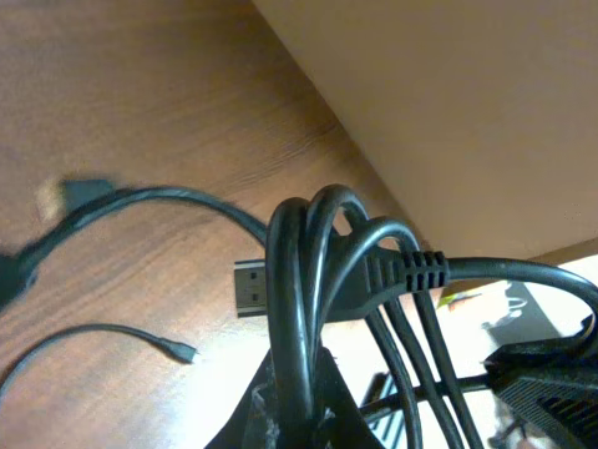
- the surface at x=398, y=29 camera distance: 69 cm
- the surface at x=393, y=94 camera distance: 75 cm
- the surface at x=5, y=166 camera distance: 38 cm
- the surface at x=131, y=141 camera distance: 48 cm
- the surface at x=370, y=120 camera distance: 79 cm
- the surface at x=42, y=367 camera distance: 33 cm
